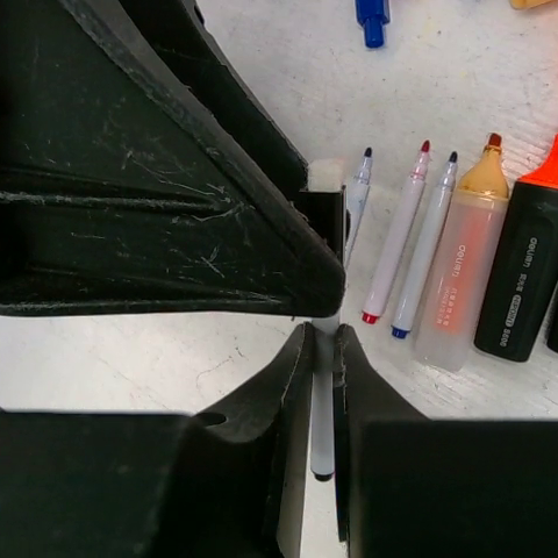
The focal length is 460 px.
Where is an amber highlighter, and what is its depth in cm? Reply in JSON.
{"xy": [466, 266], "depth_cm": 19.3}
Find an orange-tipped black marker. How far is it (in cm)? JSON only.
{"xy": [533, 262], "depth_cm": 18.3}
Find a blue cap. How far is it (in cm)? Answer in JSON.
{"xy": [370, 18], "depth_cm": 20.2}
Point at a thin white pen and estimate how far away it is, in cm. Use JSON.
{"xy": [322, 423], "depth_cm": 15.4}
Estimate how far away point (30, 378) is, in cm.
33.3
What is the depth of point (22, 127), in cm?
8.8
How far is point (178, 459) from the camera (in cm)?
4.2
